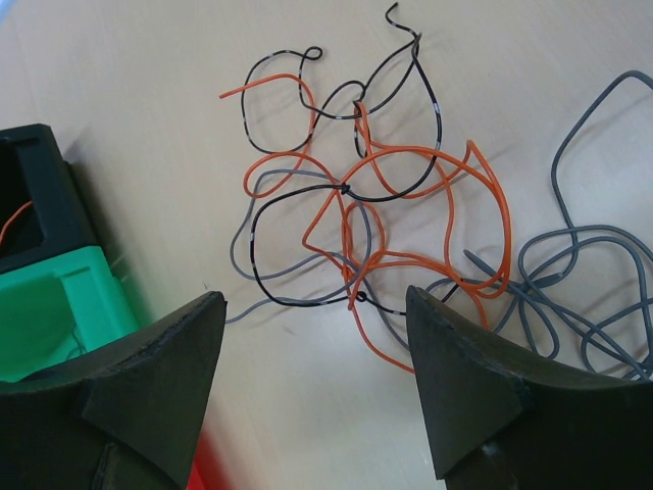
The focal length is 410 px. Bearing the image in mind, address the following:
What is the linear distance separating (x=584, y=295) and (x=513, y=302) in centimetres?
2.6

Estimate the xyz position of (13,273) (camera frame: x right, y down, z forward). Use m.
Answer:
(-0.198, 0.016, 0.251)

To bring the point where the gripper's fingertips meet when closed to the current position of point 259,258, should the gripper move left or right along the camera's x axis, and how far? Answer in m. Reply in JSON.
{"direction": "left", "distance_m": 0.035}

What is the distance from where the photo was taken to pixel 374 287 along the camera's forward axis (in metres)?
0.202

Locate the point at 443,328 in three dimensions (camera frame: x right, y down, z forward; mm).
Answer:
(29, 21, 103)

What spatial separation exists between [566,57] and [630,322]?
0.354 ft

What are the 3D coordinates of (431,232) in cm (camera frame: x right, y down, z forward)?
(4.8, -0.7, 18.9)

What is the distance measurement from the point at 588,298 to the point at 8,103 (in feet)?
1.701

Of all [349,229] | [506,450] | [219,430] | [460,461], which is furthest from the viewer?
[219,430]

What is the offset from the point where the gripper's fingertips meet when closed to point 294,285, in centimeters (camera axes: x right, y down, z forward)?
(-1.4, 0.2, 7.7)

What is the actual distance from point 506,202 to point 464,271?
35mm

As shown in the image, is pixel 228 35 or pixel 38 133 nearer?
pixel 228 35

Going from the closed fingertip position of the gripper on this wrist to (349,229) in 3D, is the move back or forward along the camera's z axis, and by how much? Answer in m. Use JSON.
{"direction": "forward", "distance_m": 0.061}

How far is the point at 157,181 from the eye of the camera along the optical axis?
0.938 ft

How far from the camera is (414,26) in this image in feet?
0.642

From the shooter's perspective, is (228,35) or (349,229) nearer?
(349,229)

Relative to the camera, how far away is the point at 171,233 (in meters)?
0.277

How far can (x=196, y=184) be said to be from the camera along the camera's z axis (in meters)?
0.267

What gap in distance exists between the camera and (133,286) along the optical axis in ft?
0.971

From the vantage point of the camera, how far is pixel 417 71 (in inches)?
7.65

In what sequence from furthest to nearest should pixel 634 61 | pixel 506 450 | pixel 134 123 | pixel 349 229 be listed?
pixel 134 123 → pixel 349 229 → pixel 634 61 → pixel 506 450

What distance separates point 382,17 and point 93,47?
0.262 m

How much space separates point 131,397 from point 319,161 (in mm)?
164

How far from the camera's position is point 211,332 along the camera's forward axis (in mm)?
131

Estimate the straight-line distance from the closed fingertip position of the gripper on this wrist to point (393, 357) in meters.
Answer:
0.069

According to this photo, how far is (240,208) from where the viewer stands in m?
0.247

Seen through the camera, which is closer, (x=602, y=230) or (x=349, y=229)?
(x=602, y=230)
